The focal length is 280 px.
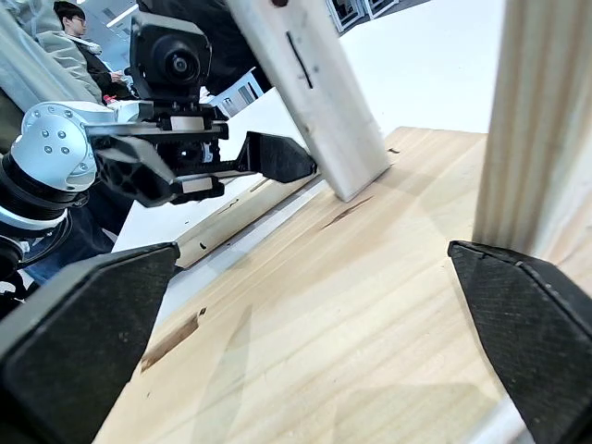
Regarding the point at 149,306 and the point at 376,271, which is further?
the point at 376,271

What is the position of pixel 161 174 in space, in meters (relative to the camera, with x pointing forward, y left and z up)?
(0.140, 0.073, 0.030)

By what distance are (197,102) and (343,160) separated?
11.6cm

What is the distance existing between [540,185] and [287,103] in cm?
13.6

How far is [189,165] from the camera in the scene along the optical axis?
202 mm

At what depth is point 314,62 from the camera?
0.515 ft

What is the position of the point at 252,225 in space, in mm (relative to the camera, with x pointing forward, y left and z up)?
(258, 51, 9)

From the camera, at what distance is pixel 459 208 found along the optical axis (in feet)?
0.44

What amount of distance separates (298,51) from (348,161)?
2.69 inches

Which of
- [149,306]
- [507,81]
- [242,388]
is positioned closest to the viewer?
[507,81]

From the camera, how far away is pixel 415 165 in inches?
7.33

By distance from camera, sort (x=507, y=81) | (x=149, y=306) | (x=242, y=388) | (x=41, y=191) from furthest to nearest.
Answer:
(x=41, y=191), (x=242, y=388), (x=149, y=306), (x=507, y=81)

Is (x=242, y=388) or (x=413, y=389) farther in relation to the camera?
(x=242, y=388)

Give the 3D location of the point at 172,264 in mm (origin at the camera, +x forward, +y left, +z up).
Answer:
(94, 45, -10)

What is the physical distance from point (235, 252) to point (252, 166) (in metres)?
0.08

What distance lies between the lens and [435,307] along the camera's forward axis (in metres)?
0.10

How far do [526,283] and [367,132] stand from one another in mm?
144

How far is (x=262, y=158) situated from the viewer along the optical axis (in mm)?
185

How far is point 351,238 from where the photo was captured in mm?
166

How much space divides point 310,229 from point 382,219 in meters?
0.06

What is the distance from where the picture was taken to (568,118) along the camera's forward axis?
61mm

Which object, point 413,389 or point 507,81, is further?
point 413,389

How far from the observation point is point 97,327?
62mm
